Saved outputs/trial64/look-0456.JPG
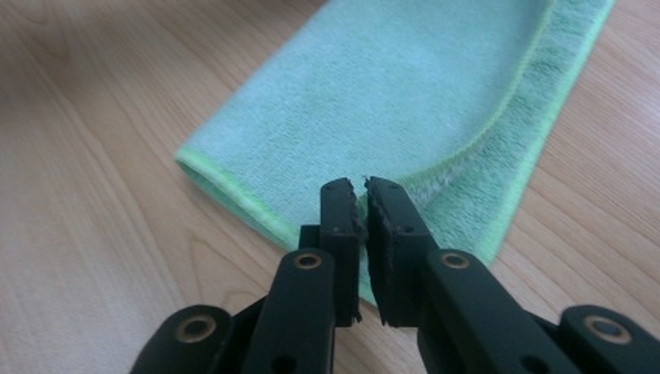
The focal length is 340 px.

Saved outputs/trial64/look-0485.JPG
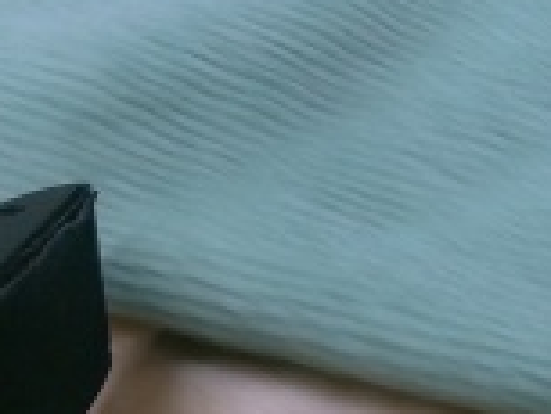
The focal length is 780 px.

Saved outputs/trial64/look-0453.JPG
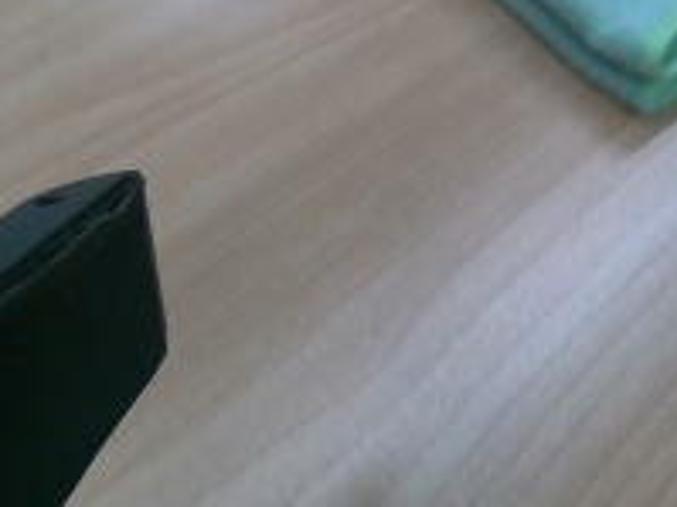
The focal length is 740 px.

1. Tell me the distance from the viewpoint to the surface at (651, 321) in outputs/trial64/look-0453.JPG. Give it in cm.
Close to 15.5 cm.
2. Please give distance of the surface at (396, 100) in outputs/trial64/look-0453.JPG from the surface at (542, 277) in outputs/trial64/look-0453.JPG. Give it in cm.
approx 6.4 cm
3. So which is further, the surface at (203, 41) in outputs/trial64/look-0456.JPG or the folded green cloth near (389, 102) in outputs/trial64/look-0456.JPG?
The surface at (203, 41) in outputs/trial64/look-0456.JPG is the farther one.
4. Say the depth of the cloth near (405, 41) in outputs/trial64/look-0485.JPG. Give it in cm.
Roughly 12.8 cm.
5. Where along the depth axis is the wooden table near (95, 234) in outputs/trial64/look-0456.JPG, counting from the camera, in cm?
It's roughly 14.4 cm from the lens.
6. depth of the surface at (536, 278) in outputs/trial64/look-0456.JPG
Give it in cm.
The camera is 12.7 cm from the surface at (536, 278) in outputs/trial64/look-0456.JPG.
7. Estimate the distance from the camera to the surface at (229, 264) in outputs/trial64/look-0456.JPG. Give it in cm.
Depth: 13.5 cm.
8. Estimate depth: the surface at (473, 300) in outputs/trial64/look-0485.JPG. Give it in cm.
9.8 cm from the camera.
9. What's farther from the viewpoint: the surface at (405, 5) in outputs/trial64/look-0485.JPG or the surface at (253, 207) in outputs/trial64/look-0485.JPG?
Probably the surface at (405, 5) in outputs/trial64/look-0485.JPG.
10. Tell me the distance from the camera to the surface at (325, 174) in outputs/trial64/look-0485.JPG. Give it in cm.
The surface at (325, 174) in outputs/trial64/look-0485.JPG sits about 11.3 cm away.
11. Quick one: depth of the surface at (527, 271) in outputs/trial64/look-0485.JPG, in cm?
Close to 10.1 cm.
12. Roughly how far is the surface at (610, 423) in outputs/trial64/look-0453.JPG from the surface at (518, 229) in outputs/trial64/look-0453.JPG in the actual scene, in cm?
Just about 4.9 cm.
